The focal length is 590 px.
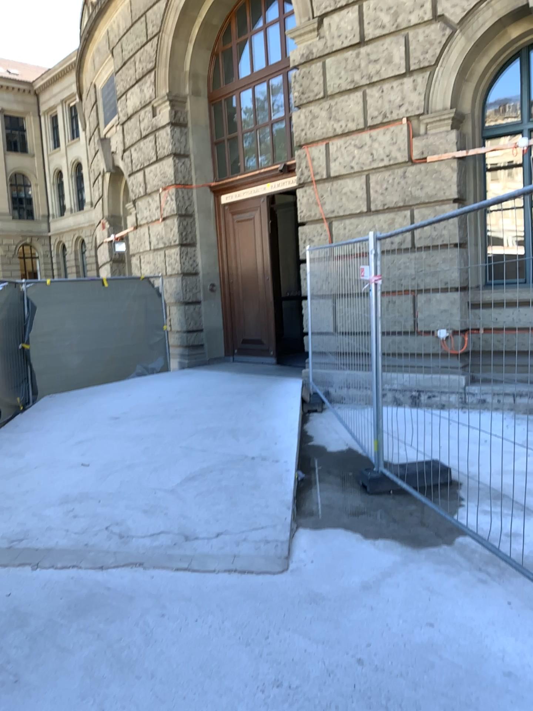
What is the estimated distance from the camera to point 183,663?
8.11 ft

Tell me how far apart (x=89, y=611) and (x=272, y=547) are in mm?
1112

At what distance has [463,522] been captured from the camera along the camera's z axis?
3.93 meters

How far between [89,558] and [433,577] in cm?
198

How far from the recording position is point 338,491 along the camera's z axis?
4.53 metres

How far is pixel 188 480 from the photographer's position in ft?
15.6

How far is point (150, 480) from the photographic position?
478cm

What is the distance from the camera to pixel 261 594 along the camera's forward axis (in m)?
3.06

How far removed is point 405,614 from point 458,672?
1.53ft

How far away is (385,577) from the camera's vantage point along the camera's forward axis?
10.4 feet

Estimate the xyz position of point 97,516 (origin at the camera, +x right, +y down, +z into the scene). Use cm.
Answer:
(-118, 113, 412)

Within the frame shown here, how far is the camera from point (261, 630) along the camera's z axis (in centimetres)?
271

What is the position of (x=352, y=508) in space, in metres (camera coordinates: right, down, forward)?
(0.60, 1.10, 4.22)

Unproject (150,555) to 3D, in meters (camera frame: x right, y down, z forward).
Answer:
(-0.70, 1.20, 3.55)

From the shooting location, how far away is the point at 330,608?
2887 mm
